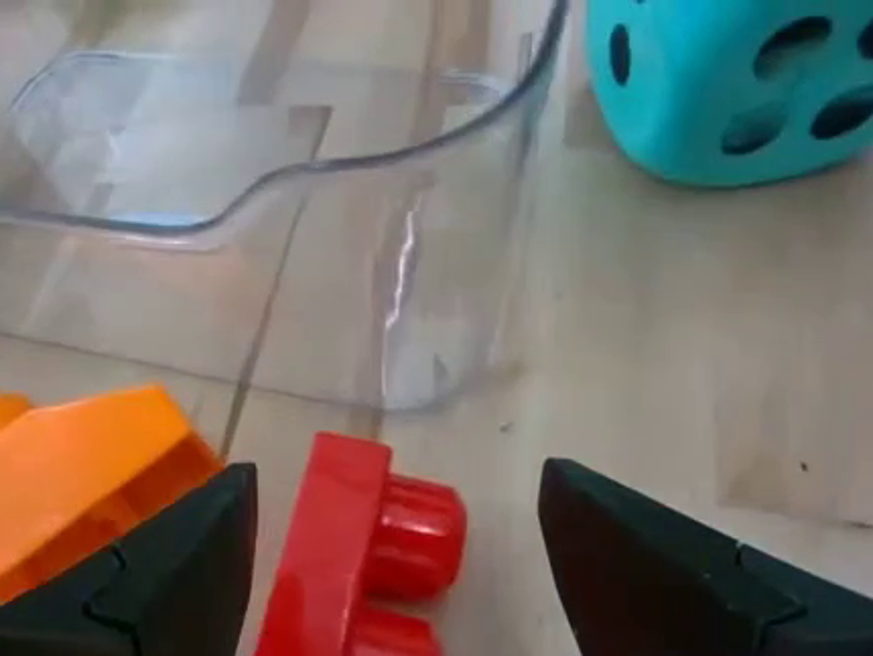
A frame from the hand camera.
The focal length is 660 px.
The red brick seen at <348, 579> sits 39 millimeters from the gripper's fingertips.
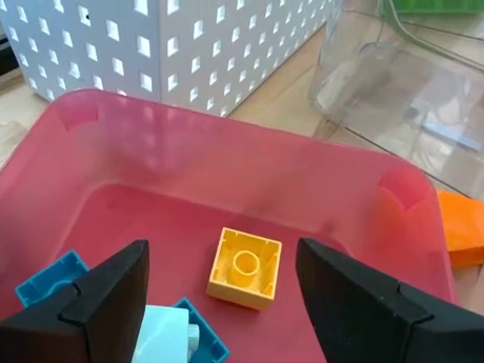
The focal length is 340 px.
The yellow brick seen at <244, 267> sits 70 millimeters from the gripper's fingertips.
